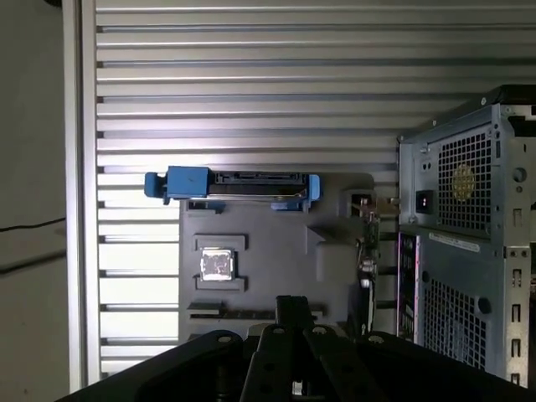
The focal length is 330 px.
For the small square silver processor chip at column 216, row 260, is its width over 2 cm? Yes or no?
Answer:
Yes
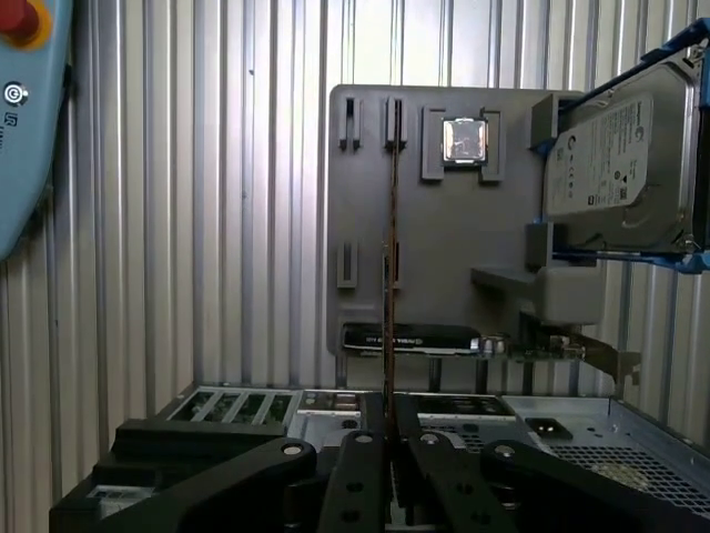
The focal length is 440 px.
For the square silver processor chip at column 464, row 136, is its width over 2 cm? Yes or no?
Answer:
Yes
